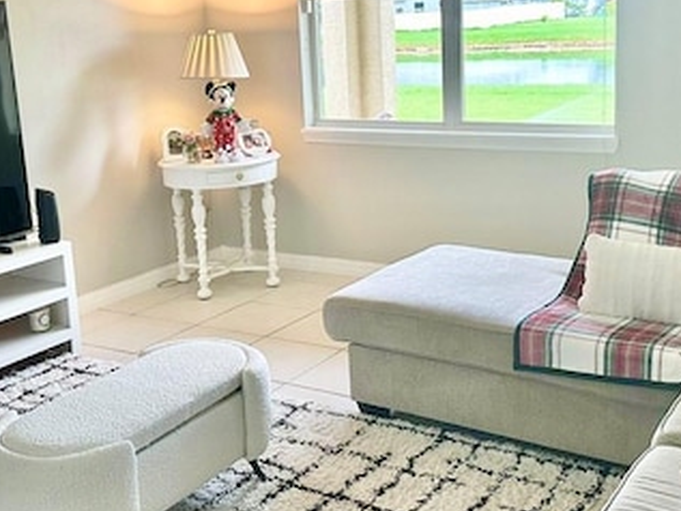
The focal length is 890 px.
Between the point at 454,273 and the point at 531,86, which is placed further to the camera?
the point at 531,86

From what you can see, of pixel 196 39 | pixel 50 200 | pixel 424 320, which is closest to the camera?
pixel 424 320

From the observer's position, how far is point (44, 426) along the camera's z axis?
2.21 m

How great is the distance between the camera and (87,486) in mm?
2093

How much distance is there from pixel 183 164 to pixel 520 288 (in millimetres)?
2121

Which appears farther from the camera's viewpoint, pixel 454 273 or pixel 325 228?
pixel 325 228

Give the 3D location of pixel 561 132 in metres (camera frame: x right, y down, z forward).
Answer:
(1.01, -0.57, 4.07)

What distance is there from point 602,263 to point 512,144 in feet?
5.03

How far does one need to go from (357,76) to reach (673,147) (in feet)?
5.40

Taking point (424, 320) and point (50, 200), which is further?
point (50, 200)

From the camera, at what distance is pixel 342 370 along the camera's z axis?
11.7ft

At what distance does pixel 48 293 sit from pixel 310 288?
1.42 metres

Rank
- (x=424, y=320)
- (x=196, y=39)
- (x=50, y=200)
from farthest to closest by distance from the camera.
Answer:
(x=196, y=39) → (x=50, y=200) → (x=424, y=320)

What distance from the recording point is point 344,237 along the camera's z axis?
15.9 ft

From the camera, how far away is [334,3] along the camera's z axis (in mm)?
4612

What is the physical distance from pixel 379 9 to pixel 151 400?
2793mm

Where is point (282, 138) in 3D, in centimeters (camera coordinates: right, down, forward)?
(-32, -65, 489)

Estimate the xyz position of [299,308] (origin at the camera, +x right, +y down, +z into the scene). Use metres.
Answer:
(-0.20, 0.25, 4.38)

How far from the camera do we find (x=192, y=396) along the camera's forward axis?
239cm

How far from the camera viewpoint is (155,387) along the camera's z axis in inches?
94.7

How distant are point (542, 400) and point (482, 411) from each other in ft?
0.70

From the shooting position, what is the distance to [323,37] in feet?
15.4

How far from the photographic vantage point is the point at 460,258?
3299mm
